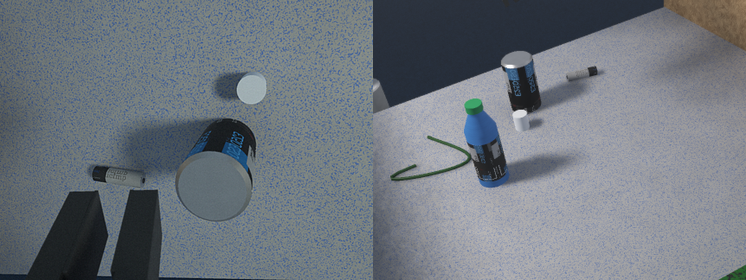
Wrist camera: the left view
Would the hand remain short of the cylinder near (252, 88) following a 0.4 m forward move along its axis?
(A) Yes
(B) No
B
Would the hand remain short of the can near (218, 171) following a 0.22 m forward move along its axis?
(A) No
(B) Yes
A
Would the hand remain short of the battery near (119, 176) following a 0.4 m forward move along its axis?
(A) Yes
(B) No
B
